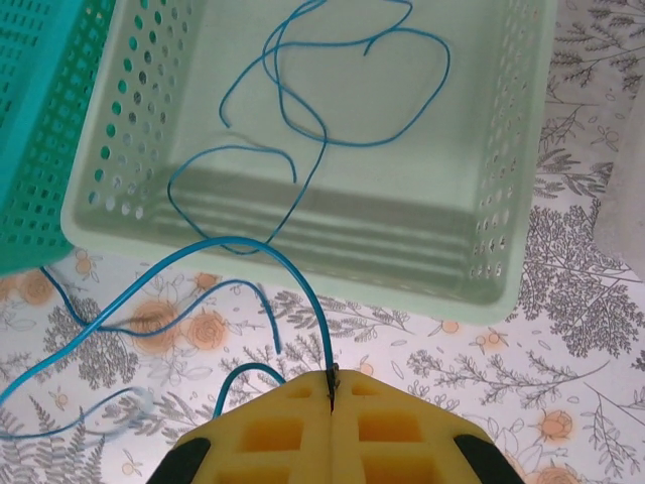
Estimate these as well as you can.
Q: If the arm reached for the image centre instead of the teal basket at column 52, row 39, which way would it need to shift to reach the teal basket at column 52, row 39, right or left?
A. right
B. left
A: B. left
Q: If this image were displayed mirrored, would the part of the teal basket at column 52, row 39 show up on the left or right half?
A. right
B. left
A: A. right
